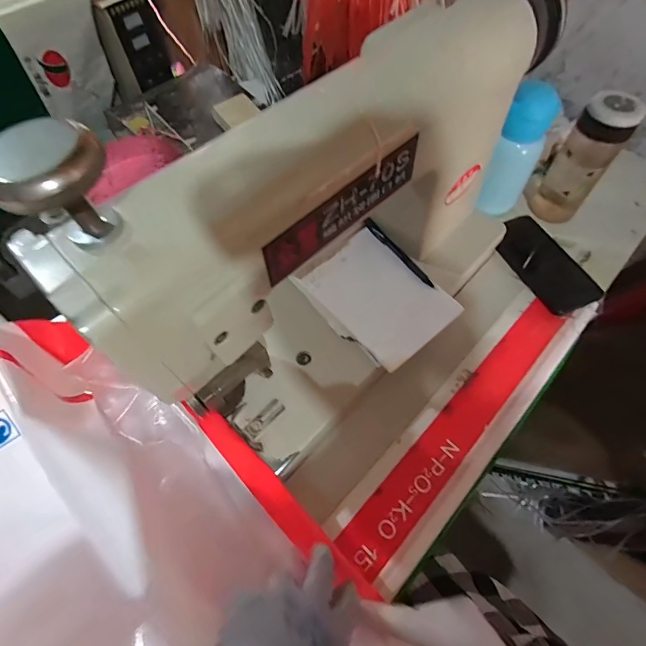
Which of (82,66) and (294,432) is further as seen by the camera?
(82,66)

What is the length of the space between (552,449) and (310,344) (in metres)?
0.721

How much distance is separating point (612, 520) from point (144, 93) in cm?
178.1

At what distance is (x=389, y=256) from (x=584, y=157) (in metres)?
0.293

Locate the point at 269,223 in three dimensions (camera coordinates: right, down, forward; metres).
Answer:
(-0.034, -0.064, 0.245)

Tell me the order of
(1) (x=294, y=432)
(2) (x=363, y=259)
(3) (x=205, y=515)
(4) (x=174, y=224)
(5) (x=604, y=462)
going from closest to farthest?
(4) (x=174, y=224), (3) (x=205, y=515), (1) (x=294, y=432), (2) (x=363, y=259), (5) (x=604, y=462)

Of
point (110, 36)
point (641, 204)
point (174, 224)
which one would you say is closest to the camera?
point (174, 224)

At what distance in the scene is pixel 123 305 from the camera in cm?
20.2

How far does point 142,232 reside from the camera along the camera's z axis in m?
0.215

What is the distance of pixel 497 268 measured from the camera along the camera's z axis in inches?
21.87

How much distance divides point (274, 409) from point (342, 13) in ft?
2.724

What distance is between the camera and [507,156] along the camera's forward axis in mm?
526

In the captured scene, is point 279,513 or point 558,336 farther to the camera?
point 558,336

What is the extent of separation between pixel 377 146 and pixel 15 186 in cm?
21.7

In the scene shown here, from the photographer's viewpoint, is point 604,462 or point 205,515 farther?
point 604,462

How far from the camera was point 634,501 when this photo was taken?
684mm

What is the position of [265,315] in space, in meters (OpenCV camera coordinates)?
(-0.043, -0.006, 0.284)

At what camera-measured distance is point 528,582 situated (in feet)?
3.040

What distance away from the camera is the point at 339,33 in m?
0.820

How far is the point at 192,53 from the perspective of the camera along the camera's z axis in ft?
5.028

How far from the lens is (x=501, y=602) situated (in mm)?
471

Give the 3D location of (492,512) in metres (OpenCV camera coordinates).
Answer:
(0.438, 0.488, 0.990)

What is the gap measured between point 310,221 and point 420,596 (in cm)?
45.2
